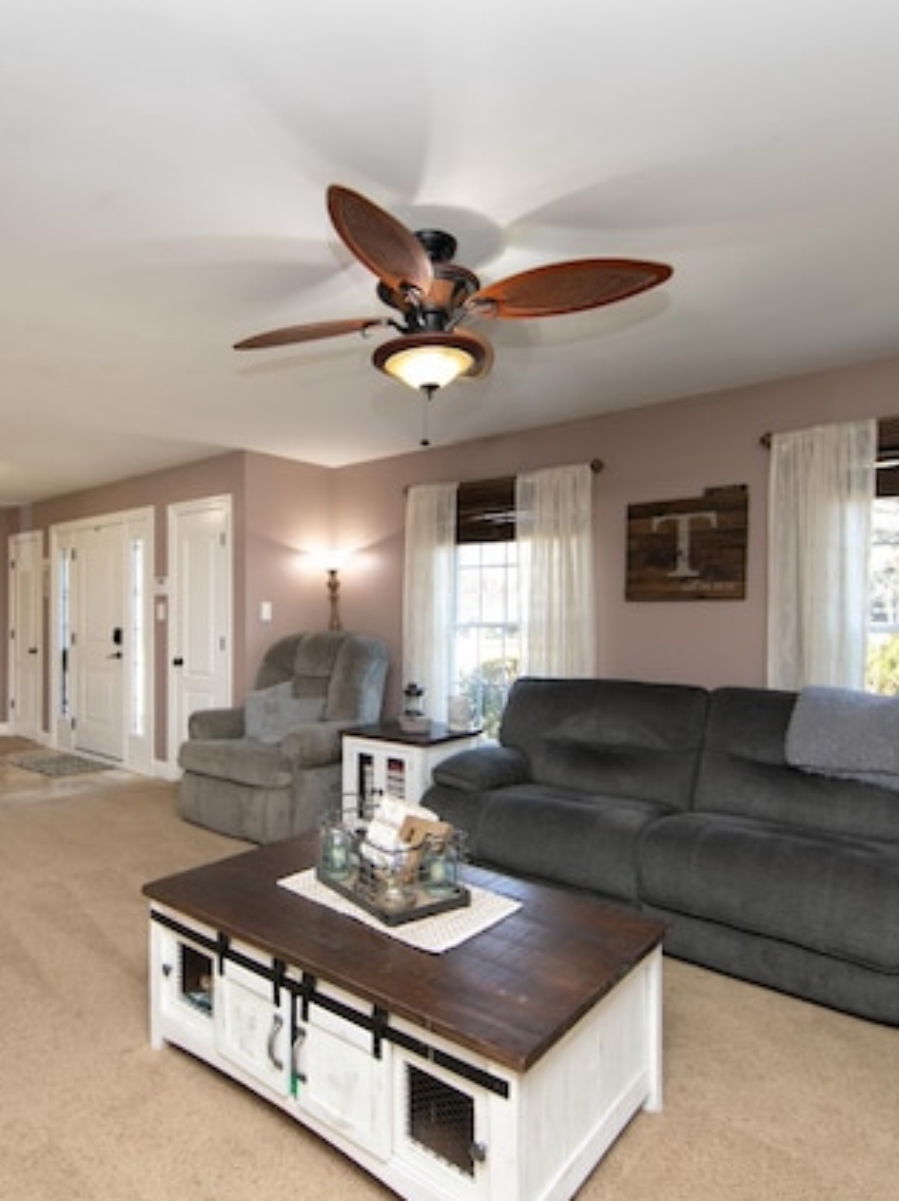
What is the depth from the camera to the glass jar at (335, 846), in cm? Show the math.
Edge pixels: (337, 811), (337, 883)
Actual span parallel to the image plane ≈ 21.4 cm
Apparent span = 883 − 811 = 72 px
Focal length ≈ 760 px
Distance from the camera = focal length × actual span ÷ apparent span = 760 × 21.4 ÷ 72 = 225.9 cm
